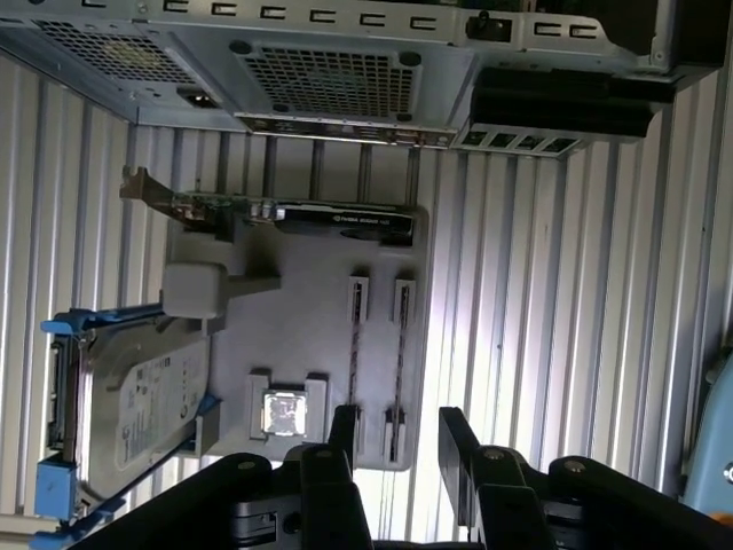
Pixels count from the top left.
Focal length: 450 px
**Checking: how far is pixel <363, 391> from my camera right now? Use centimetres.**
37 centimetres

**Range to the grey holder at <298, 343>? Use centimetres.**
37 centimetres

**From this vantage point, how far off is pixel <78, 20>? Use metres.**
0.20 metres

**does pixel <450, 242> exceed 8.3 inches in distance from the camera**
yes

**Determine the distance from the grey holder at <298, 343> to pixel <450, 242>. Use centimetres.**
15 centimetres

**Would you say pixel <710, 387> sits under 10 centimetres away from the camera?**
no

